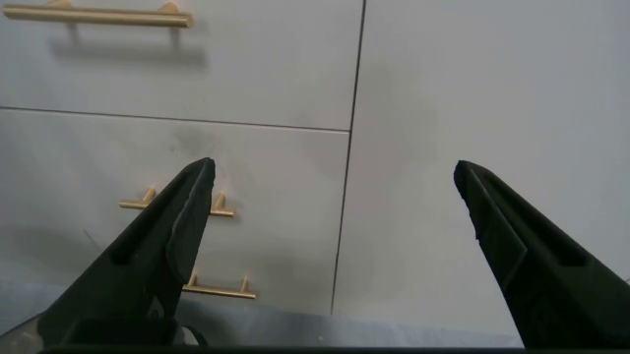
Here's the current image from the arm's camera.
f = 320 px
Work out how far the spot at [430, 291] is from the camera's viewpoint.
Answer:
around 60.3 cm
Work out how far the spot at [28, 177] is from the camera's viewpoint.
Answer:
around 43.5 cm
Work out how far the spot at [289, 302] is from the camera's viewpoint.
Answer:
around 69.6 cm
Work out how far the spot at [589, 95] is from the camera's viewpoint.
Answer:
around 28.9 cm
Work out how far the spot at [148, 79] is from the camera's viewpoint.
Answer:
around 31.2 cm
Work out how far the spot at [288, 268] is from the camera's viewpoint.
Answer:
around 57.8 cm
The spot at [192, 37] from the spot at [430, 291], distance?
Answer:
around 57.1 cm
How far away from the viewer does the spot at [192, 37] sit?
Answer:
around 27.9 cm
